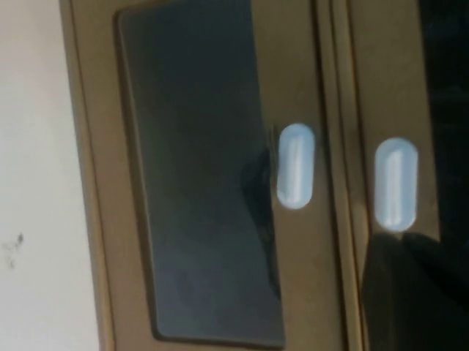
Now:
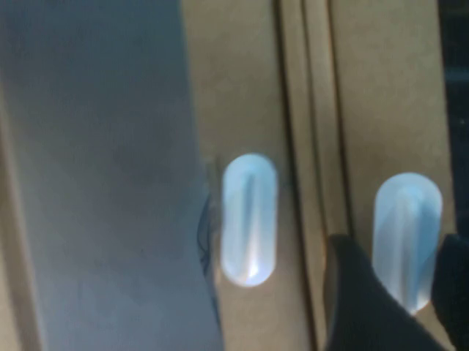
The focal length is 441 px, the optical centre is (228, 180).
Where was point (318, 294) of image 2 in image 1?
[338, 211]
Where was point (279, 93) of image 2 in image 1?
[320, 73]
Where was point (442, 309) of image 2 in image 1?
on the gripper
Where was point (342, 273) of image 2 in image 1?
on the gripper
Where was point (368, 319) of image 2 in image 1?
on the gripper
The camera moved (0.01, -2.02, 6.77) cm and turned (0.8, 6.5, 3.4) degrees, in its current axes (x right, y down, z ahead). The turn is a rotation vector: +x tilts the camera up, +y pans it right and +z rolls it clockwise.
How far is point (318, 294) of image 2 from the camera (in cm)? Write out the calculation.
Same point in image 1: (338, 211)
Lens distortion: small
Corrected for the turn = (338, 211) rotated by (-0.8, -6.5, -3.4) degrees = (288, 211)
Disparity in y = 211 - 294 = -83 px
Pixels from centre = 211 - 180 = 31 px
Depth = (focal length · move down - pixels from centre · move ahead) / disparity = (441 · (-2.02) - 31 · 6.77) / (-83) = (-890.82 - 209.87) / (-83) = -1100.69 / (-83) = 13.3 cm
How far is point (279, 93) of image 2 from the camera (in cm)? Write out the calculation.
Same point in image 1: (320, 73)
Lens distortion: small
Corrected for the turn = (320, 73) rotated by (-0.8, -6.5, -3.4) degrees = (262, 77)
Disparity in x = 262 - 279 = -17 px
Pixels from centre = 262 - 228 = 34 px
Depth = (focal length · move right - pixels from centre · move ahead) / disparity = (441 · 0.01 - 34 · 6.77) / (-17) = (4.41 - 230.18) / (-17) = -225.77 / (-17) = 13.3 cm
